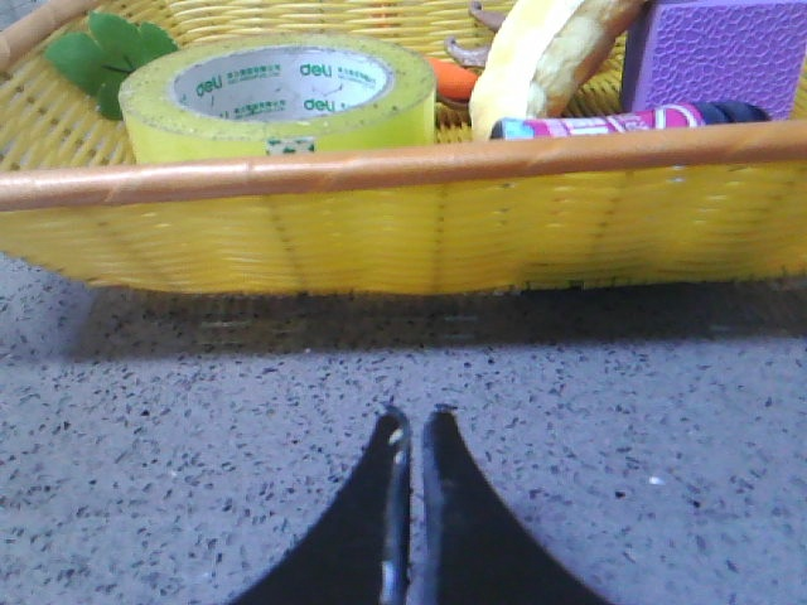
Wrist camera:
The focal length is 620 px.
Is the tool tip closer to the yellow basket seen at 380,241 or the tape seen at 280,95?
The yellow basket
Relative to the gripper's current aim, how far over and up or down is the banana seen at 542,64? Round it.
Right by 6 cm and up by 7 cm
How far forward must the end effector still travel before its fingertips draw even with the banana seen at 542,64? Round it.
About 19 cm
